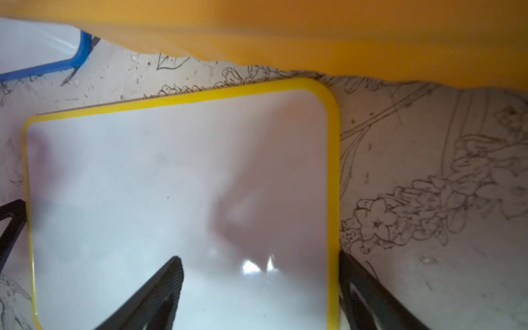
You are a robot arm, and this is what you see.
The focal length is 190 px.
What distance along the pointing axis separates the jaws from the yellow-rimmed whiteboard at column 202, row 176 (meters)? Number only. 0.044
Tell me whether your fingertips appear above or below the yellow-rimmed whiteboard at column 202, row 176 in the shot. below
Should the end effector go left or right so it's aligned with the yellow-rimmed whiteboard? left
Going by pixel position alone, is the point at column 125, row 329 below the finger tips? yes
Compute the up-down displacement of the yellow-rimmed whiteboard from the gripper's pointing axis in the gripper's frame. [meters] up 0.024
